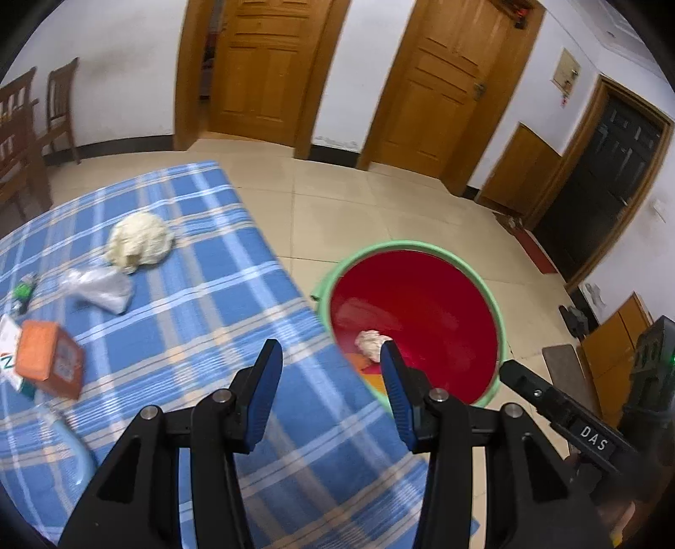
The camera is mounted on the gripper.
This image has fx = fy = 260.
true distance pixel (204, 158) to pixel (167, 178)	142.6 centimeters
true distance pixel (400, 388) to pixel (278, 243)	103.3 centimeters
true distance pixel (310, 314) to pixel (444, 331)	28.2 centimeters
